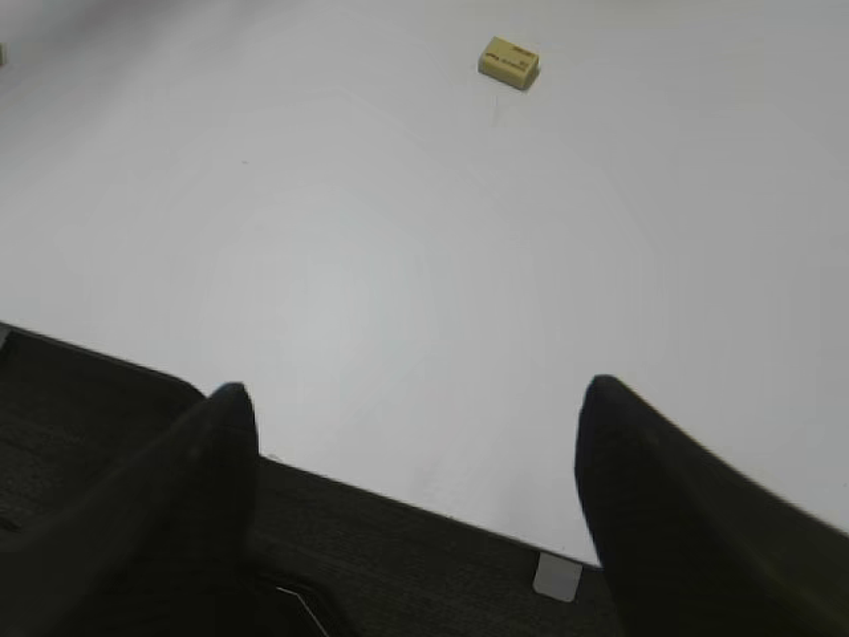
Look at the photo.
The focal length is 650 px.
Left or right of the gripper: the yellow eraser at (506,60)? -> Right
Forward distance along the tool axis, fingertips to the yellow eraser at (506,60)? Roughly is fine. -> Approx. 13 inches
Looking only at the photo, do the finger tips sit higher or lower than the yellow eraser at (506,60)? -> Lower
